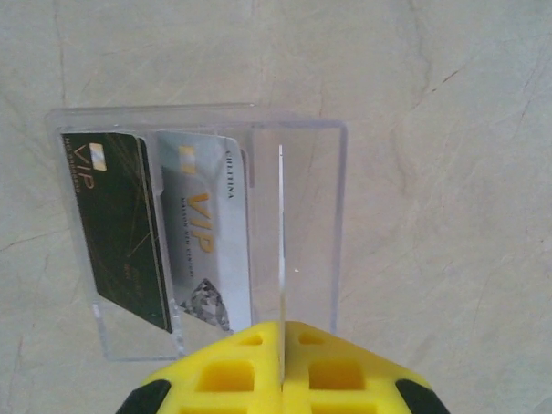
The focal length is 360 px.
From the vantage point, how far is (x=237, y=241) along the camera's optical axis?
14.7cm

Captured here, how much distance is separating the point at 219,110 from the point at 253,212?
56 millimetres

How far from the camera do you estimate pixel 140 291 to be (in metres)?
0.155

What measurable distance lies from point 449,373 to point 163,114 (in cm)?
28.0

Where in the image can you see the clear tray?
(312,216)

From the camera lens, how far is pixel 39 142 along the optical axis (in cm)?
16.2

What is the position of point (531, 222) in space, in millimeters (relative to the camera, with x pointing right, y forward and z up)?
(175, 243, -11)

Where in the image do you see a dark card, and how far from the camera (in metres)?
(121, 233), 0.144 metres

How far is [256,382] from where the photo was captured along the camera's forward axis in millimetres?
63

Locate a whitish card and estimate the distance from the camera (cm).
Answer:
(207, 247), 15.1 cm

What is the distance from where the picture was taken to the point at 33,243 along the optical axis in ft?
0.580

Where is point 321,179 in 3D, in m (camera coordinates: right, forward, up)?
(0.025, 0.198, 0.015)

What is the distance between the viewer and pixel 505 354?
0.285 meters

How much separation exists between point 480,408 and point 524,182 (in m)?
0.203

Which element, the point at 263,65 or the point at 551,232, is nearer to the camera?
the point at 263,65

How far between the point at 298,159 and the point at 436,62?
0.295 ft

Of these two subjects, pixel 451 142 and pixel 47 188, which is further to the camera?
pixel 451 142

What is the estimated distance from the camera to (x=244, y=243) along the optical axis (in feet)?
0.480

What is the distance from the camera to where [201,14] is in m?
0.159

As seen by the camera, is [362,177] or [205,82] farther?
[362,177]
